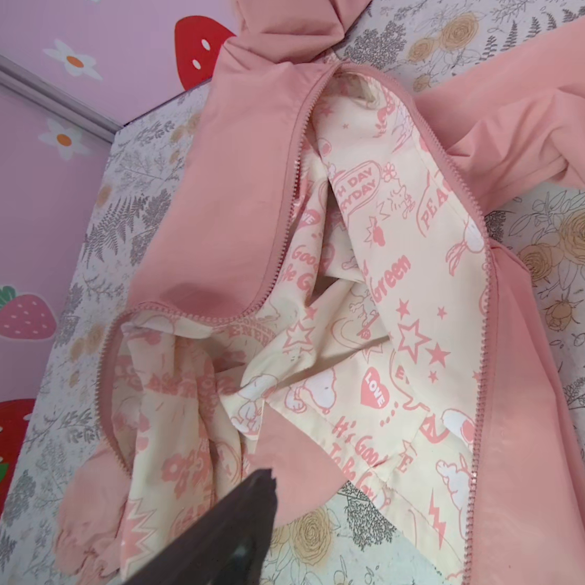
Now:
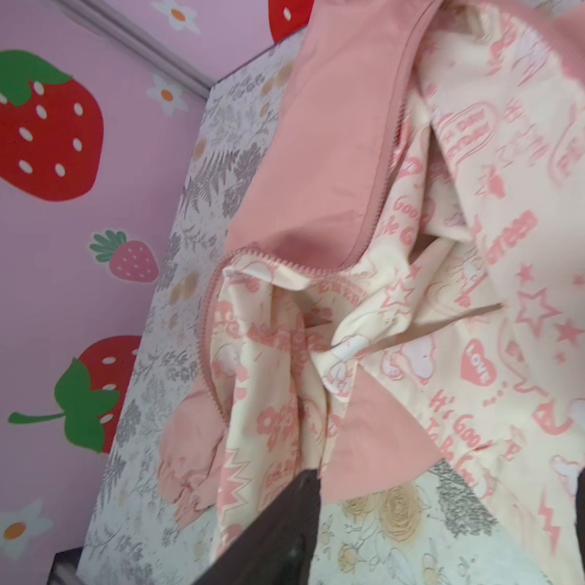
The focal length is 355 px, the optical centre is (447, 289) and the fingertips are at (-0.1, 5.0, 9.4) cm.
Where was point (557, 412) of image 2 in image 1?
[437, 423]
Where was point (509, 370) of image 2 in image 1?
[400, 391]
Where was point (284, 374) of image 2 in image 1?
[191, 420]
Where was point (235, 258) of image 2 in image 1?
[133, 313]
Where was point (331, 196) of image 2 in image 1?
[233, 248]
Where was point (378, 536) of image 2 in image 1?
[293, 564]
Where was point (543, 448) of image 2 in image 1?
[430, 456]
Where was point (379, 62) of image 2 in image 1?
[276, 128]
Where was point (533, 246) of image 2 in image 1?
[408, 285]
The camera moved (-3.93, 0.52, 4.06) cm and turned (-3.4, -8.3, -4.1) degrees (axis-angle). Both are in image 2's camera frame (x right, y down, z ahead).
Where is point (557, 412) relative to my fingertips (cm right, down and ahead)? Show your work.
In image 1: (437, 423)
Lens distortion: small
With the camera's turn undone = (437, 423) rotated by (3.4, 8.3, 4.1) degrees = (480, 401)
Disparity in x = 480 − 557 = -77 px
Pixels from centre = 480 − 447 = 33 px
Depth = (focal length × move right − pixels from centre × move ahead) ÷ disparity = (355 × (-3.93) − 33 × 4.06) ÷ (-77) = (-1395.15 − 133.98) ÷ (-77) = -1529.13 ÷ (-77) = 19.9 cm
Right of the camera ≈ 6.2 cm
Down from the camera ≈ 6.5 cm
Offset = (right, down, depth) − fingertips = (6.2, 6.5, 19.9) − (-0.1, 5.0, 9.4) = (6.3, 1.5, 10.5) cm
Between the fingers? no
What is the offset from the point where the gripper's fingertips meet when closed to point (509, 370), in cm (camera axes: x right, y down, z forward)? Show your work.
In image 1: (400, 391)
Lens distortion: small
With the camera's turn undone = (400, 391) rotated by (3.4, 8.3, 4.1) degrees = (446, 366)
Disparity in x = 446 − 509 = -63 px
Pixels from centre = 446 − 447 = -1 px
Depth = (focal length × move right − pixels from centre × move ahead) ÷ disparity = (355 × (-3.93) − (-1) × 4.06) ÷ (-63) = (-1395.15 − (-4.06)) ÷ (-63) = -1391.09 ÷ (-63) = 22.1 cm
Right of the camera ≈ 3.9 cm
Down from the camera ≈ 4.7 cm
Offset = (right, down, depth) − fingertips = (3.9, 4.7, 22.1) − (-0.1, 5.0, 9.4) = (4.0, -0.3, 12.7) cm
Between the fingers? no
